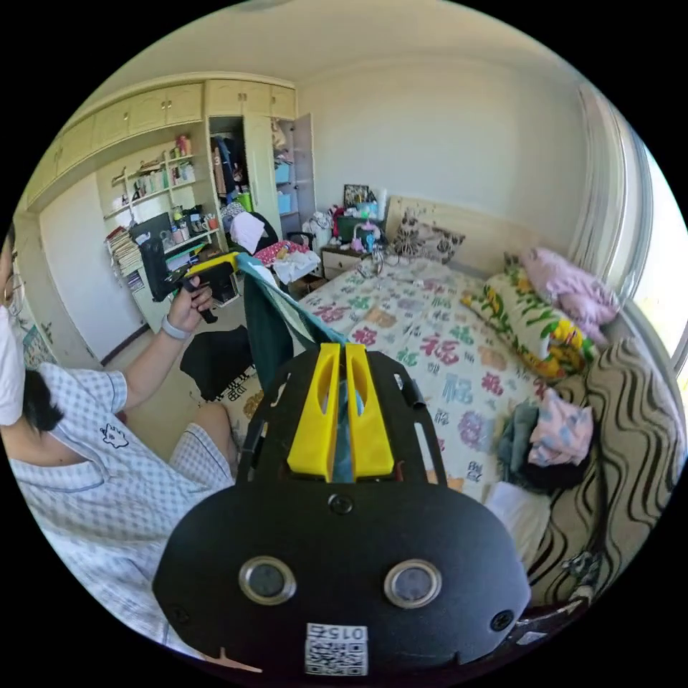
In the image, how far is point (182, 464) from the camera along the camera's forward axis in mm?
406

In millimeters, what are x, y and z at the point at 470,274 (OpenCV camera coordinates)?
(1326, -758, 1774)

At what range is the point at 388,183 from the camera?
5.930 feet

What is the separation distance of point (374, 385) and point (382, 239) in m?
2.323

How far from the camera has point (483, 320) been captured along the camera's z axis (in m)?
1.168

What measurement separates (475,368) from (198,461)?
3.844 feet

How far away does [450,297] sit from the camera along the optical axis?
4.501ft

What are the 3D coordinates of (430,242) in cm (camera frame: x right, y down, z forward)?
(82.6, -99.2, 165.2)

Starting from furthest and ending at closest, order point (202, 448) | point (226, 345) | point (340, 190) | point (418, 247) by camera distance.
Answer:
point (340, 190)
point (418, 247)
point (226, 345)
point (202, 448)

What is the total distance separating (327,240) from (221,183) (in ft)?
4.680

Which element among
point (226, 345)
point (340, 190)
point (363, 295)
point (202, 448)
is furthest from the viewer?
point (340, 190)

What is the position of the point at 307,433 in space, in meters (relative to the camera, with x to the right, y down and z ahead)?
(-0.013, 0.031, 0.069)

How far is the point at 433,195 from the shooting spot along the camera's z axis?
1.634 meters

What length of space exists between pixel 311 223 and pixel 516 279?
2115 millimetres

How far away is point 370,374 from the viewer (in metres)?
0.094

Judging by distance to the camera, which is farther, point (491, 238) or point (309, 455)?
point (491, 238)

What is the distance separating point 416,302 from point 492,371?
0.671 metres

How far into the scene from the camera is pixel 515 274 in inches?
42.71

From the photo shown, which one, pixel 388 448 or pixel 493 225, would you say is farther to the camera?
pixel 493 225

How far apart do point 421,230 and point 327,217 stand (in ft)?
3.530

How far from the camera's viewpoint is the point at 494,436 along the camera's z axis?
610 millimetres

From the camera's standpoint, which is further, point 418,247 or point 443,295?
point 418,247

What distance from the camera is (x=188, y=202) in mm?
1666
